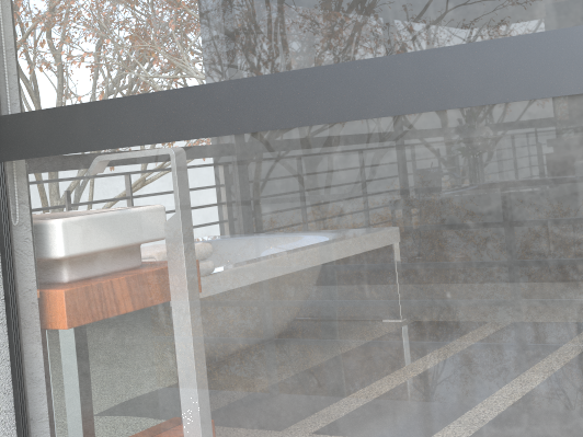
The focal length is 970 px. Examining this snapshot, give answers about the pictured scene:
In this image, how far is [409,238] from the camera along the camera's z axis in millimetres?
990

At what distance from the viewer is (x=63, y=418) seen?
259 centimetres

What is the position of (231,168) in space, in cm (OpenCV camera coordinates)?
(-29, -25, 476)

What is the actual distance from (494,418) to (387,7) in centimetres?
111

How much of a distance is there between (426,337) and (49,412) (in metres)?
1.46

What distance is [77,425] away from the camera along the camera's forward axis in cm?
264

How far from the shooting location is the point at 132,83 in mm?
12694

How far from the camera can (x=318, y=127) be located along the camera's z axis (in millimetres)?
1757

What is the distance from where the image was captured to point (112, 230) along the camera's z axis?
2913mm

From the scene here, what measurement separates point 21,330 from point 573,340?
149 centimetres

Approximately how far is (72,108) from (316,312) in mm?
1557

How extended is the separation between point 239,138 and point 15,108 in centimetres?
152

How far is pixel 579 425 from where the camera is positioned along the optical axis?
268 cm

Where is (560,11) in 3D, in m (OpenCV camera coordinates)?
(0.82, -0.63, 2.88)

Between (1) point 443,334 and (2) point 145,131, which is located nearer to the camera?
(1) point 443,334

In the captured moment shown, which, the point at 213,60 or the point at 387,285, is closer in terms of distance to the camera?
the point at 387,285

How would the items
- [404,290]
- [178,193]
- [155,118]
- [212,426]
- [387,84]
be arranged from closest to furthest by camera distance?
1. [404,290]
2. [387,84]
3. [155,118]
4. [212,426]
5. [178,193]

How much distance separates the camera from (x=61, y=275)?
2767 mm

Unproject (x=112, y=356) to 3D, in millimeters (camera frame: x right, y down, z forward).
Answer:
(-491, 376, 2740)

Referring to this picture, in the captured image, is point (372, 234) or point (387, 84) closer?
point (372, 234)

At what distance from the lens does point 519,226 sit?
1.66 m

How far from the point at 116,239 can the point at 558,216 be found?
4.58 feet

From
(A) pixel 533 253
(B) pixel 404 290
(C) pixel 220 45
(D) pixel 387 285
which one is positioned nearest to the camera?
(D) pixel 387 285
